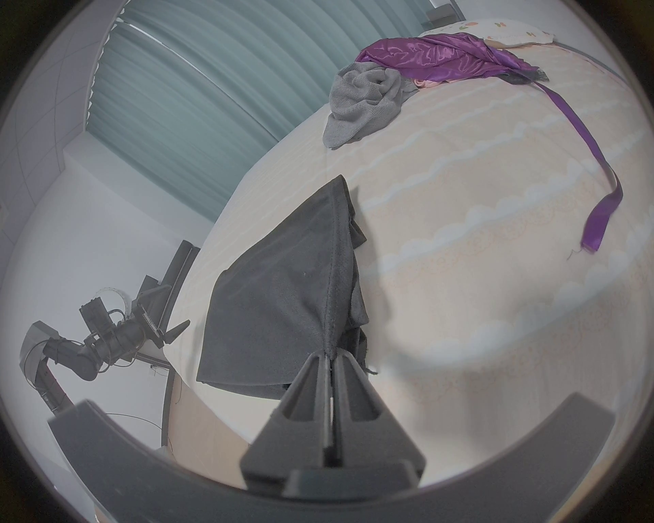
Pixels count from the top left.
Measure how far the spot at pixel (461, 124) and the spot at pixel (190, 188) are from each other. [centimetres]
I get 259.4cm.
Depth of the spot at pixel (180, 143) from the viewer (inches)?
50.5in, roughly.
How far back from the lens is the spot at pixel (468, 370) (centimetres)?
7.0cm.
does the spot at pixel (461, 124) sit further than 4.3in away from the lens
Yes.
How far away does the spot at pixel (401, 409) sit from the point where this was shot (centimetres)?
The spot at pixel (401, 409) sits about 8.0cm away.
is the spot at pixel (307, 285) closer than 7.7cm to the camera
No.
